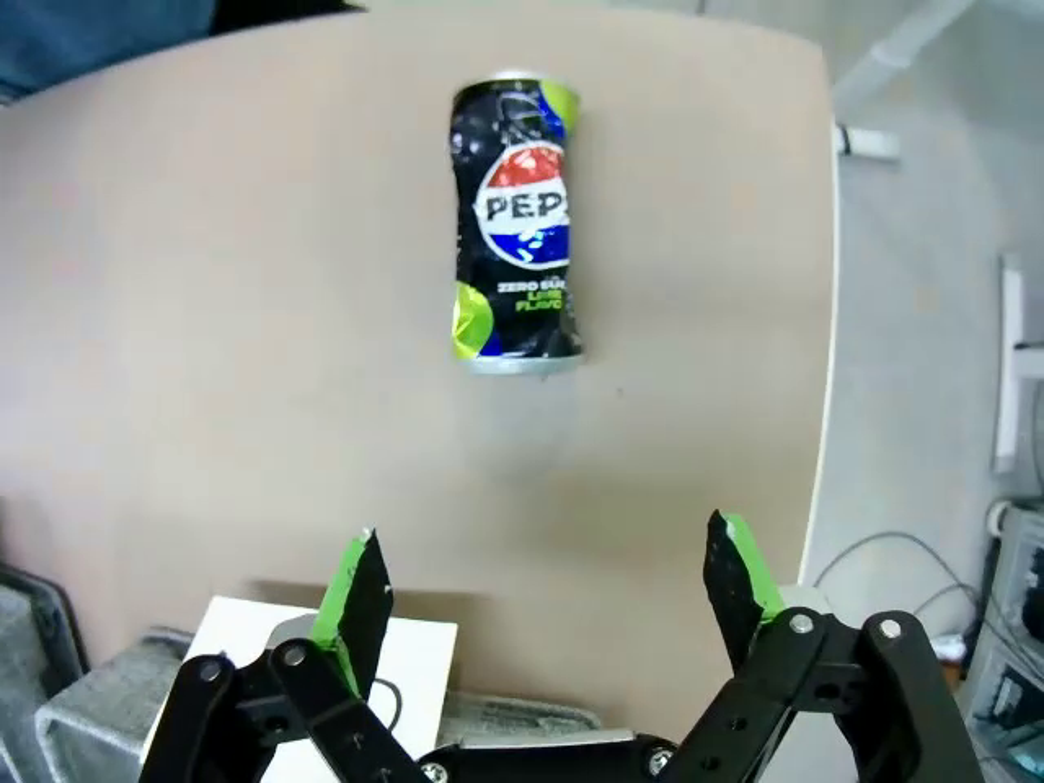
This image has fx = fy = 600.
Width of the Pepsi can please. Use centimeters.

4.2 cm.

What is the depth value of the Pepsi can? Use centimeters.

20.7 cm.

